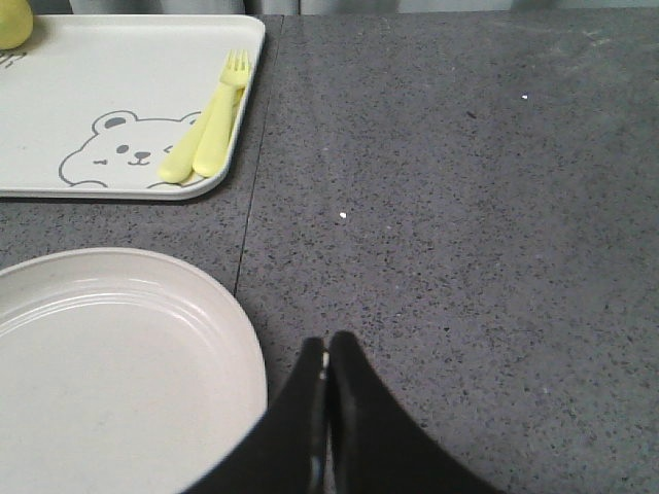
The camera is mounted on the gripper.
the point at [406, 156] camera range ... 38.7 centimeters
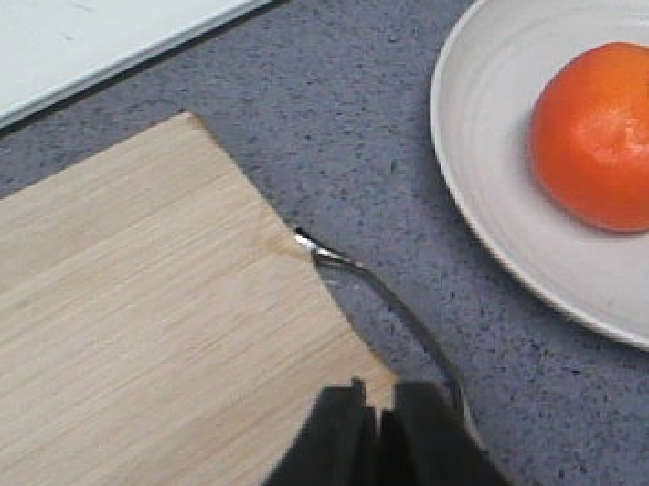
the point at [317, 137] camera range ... 37.3 centimeters
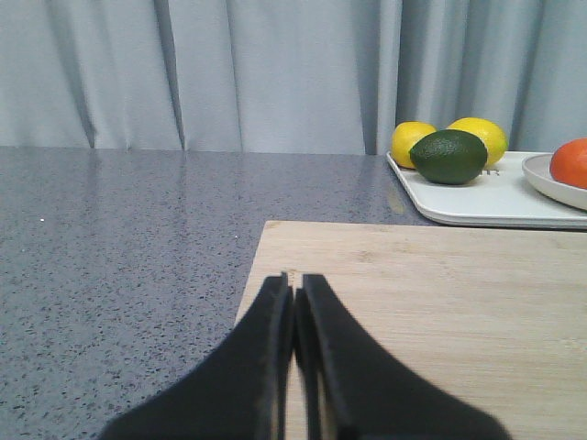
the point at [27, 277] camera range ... 32.8 centimeters
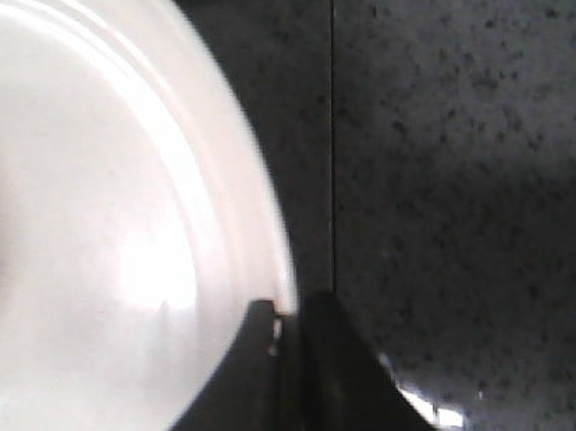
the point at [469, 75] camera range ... 18.8 centimeters
